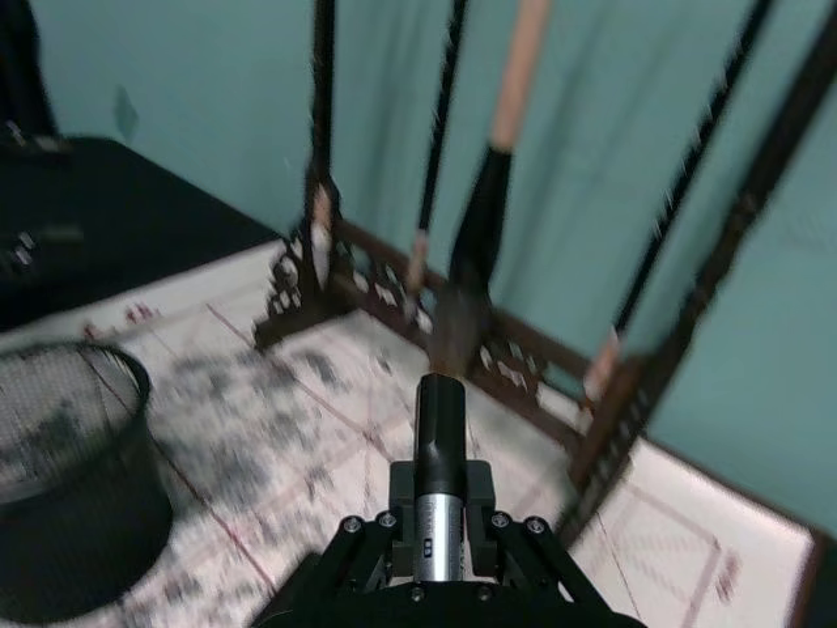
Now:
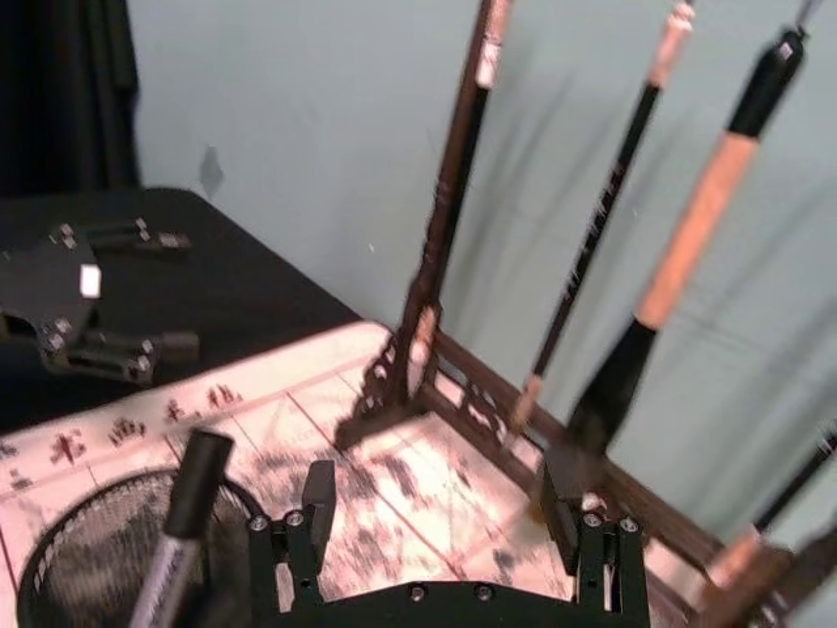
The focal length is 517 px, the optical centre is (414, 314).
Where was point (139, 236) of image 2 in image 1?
[11, 136]
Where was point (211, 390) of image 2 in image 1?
[127, 308]
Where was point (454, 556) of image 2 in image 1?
[371, 427]
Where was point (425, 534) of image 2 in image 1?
[343, 412]
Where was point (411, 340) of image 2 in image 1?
[310, 226]
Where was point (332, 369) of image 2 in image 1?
[254, 282]
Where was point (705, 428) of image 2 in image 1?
[604, 286]
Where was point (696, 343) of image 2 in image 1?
[587, 202]
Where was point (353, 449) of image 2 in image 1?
[274, 347]
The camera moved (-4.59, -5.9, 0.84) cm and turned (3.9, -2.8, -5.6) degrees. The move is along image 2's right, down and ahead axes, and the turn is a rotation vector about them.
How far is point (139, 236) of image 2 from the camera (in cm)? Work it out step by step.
Same point in image 1: (11, 136)
Lens distortion: small
With the camera's turn undone = (11, 136) rotated by (-3.9, 2.8, 5.6) degrees = (75, 145)
Disparity in y = 145 - 236 = -91 px
Pixels from centre = 145 - 314 = -169 px
Depth = (focal length * move down - pixels from centre * move ahead) / disparity = (517 * (-5.9) - (-169) * 0.84) / (-91) = (-3050.3 - (-141.96)) / (-91) = -2908.34 / (-91) = 32.0 cm
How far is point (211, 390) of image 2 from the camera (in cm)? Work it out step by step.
Same point in image 1: (127, 308)
Lens distortion: small
With the camera's turn undone = (127, 308) rotated by (-3.9, 2.8, 5.6) degrees = (159, 317)
Disparity in y = 317 - 390 = -73 px
Pixels from centre = 317 - 314 = 3 px
Depth = (focal length * move down - pixels from centre * move ahead) / disparity = (517 * (-5.9) - 3 * 0.84) / (-73) = (-3050.3 - 2.52) / (-73) = -3052.82 / (-73) = 41.8 cm
